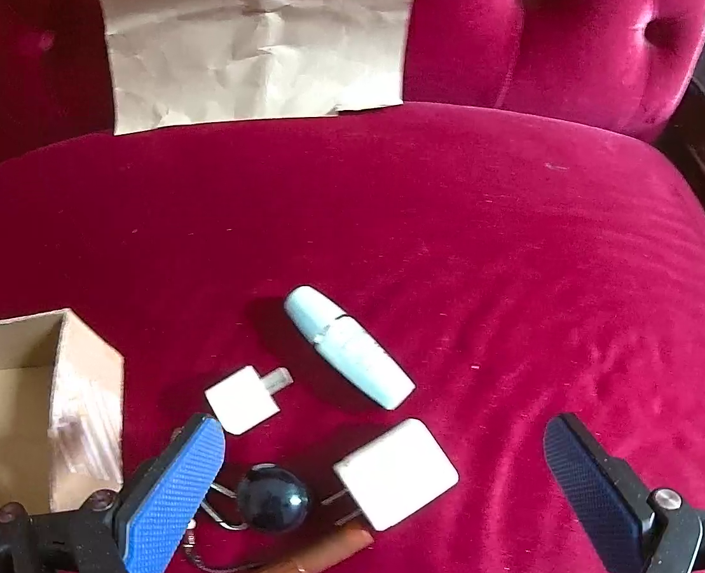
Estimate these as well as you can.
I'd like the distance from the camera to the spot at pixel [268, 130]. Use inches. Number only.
13.5
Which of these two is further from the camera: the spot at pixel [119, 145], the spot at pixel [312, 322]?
spot at pixel [119, 145]
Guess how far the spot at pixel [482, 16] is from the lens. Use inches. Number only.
12.3
